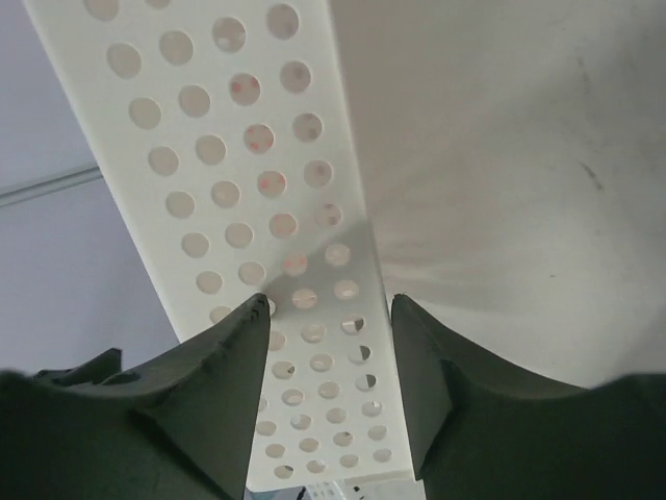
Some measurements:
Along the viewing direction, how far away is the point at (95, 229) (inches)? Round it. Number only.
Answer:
34
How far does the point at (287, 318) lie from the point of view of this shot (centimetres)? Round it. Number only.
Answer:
15
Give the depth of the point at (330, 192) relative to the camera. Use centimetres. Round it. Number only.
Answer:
13
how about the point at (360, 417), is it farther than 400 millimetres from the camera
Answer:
No
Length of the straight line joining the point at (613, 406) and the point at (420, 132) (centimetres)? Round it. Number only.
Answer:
21
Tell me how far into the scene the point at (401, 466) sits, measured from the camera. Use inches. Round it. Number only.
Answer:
7
